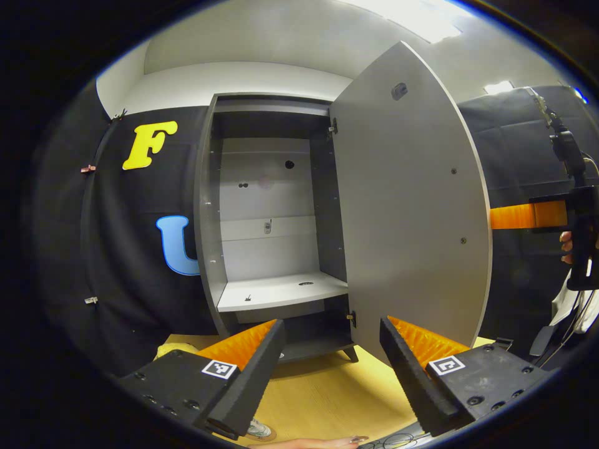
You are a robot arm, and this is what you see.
Prompt: What depth does the camera see the pale shelf seen at (279, 290) at? Round it. Use a full sentence.
Response: The estimated depth of the pale shelf seen at (279, 290) from the camera is 0.54 meters.

Prompt: How far is the pale shelf seen at (279, 290) located from the spot at (425, 126)? Round it. Use a full sentence.
Response: A string stretched from the pale shelf seen at (279, 290) to the spot at (425, 126) would measure 0.55 meters.

Prompt: Is the spot at (291, 292) or is the spot at (228, 305) the farther one from the camera? Use a full sentence.
Response: When the spot at (291, 292) and the spot at (228, 305) are compared by camera distance, the farther is the spot at (291, 292).

Prompt: Camera distance of the spot at (287, 341)? Round it. Use a full sentence.
Response: The spot at (287, 341) appears at a camera distance of 0.52 meters.

Prompt: From the camera's point of view, is the spot at (425, 126) more than 0.1 meters away? (yes/no)
Response: Yes.

Prompt: How far off is the spot at (231, 344) from whoever took this picture? Round it. Use a full sentence.
Response: Seen from the camera, the spot at (231, 344) lies at a depth of 0.10 meters.

Prompt: Could you estimate how far the spot at (451, 178) is from the camera? Round it. Use a full sentence.
Response: In this image, the depth of the spot at (451, 178) is roughly 0.19 meters.

Prompt: The spot at (287, 341) is how far from the spot at (291, 292)? Round it. Use a full sentence.
Response: The spot at (287, 341) lies at a distance from the spot at (291, 292) of about 0.20 meters.

